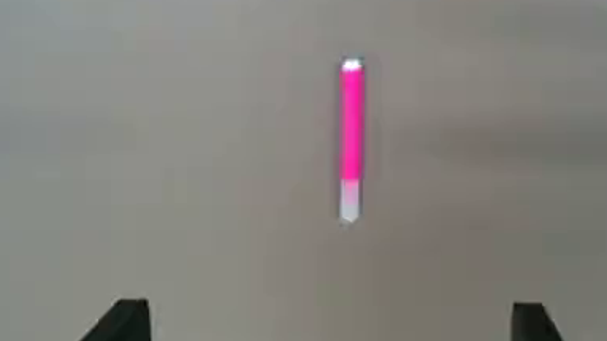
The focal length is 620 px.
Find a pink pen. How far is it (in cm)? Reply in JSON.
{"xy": [351, 140], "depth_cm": 49.1}
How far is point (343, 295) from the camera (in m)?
0.535
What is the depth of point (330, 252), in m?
0.526
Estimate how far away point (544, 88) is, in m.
0.490
